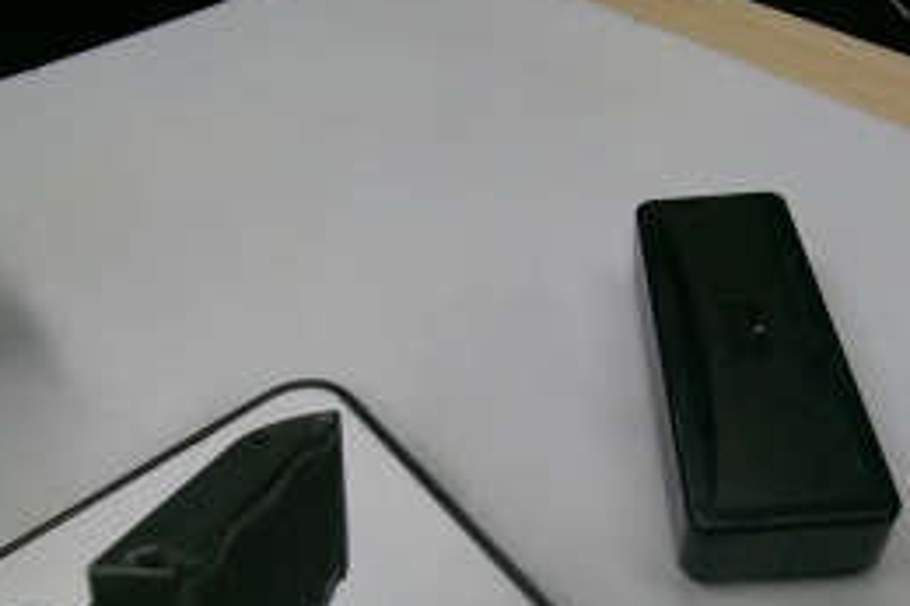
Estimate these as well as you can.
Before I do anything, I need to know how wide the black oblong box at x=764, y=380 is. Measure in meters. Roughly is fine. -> approximately 0.05 meters
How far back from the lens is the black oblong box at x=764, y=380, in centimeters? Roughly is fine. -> approximately 20 centimeters
